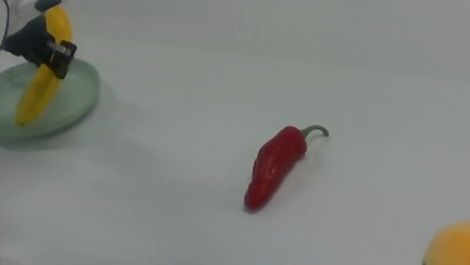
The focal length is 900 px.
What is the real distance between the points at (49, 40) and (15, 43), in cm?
5.7
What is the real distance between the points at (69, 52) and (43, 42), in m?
0.036
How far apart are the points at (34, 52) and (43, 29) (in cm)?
4.5
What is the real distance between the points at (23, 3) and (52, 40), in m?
0.116
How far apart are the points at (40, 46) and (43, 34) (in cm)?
1.9
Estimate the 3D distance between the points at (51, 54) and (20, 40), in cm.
9.0
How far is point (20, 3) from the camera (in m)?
1.088
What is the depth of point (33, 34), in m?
1.156
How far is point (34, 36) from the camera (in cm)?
116.0
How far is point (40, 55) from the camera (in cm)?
121.5
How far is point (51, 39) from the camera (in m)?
1.193
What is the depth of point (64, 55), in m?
1.192
